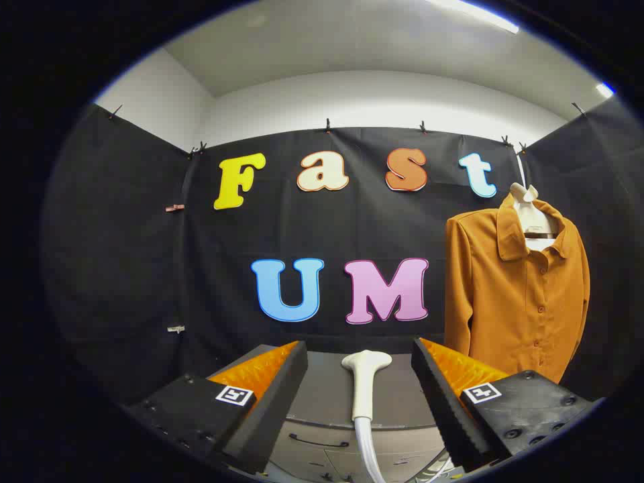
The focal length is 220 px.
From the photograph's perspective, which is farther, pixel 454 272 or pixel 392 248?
pixel 392 248

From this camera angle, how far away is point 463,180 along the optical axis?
0.915 metres

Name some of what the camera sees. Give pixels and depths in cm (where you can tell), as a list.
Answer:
- pale hose (367, 453)
- white wall (369, 100): 105.2 cm
- black cloth wall (127, 268)
- grey table (323, 396): 36.6 cm
- orange-brown shirt (516, 296): 31.2 cm
- bright strip light (472, 13)

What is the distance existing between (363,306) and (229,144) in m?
1.256

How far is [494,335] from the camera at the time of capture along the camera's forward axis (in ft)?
1.016

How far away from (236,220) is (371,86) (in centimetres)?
126.3

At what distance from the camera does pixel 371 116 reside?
103.4 cm

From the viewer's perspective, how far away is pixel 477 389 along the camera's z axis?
0.051 m

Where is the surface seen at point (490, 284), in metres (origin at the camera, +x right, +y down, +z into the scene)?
(0.330, 0.098, 0.336)

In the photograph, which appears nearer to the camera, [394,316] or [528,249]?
[528,249]

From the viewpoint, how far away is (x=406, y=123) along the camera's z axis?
1003 mm

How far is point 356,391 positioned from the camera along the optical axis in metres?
0.313

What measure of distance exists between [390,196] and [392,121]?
545 millimetres

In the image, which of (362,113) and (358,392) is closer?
(358,392)

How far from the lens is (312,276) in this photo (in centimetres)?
96.6

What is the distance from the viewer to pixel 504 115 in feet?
2.975

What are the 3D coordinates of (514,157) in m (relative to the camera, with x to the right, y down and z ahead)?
(1.160, -0.646, 0.880)

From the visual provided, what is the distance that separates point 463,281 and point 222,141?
1.459 metres
